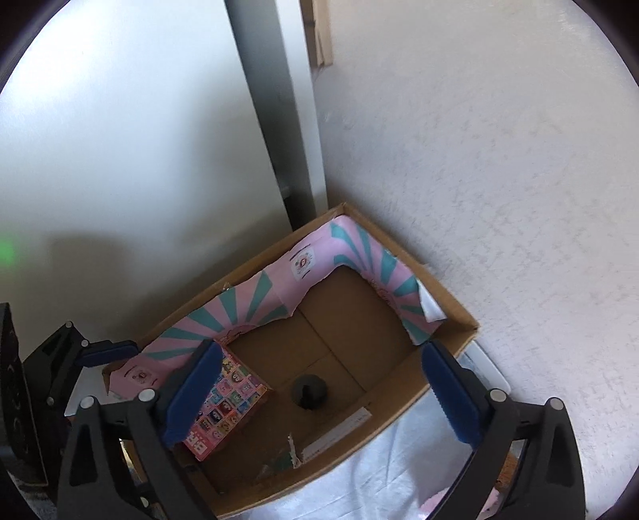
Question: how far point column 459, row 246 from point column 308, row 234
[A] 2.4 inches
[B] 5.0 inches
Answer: [B]

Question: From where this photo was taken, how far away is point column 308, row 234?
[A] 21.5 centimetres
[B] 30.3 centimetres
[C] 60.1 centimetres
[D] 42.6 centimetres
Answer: [A]

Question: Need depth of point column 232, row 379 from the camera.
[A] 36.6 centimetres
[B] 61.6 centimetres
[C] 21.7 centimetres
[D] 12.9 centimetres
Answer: [C]

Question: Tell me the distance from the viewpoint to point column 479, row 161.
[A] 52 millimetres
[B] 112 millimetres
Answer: [B]

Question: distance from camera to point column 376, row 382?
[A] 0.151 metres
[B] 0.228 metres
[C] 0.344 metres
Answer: [B]

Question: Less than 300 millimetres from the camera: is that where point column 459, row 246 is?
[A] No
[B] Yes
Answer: [B]

